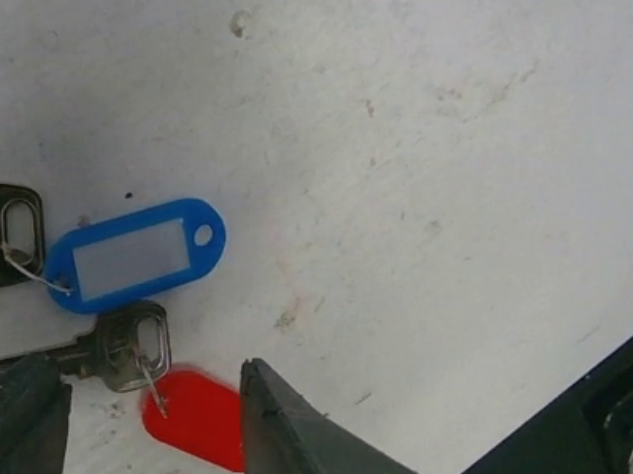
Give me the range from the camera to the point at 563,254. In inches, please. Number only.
10.1
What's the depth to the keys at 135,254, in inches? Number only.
6.6
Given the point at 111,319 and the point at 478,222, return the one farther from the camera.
point at 478,222
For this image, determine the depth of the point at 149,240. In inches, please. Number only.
6.7
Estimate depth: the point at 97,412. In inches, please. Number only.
6.9
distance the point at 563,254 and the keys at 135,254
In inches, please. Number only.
6.1
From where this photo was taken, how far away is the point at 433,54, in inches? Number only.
8.1
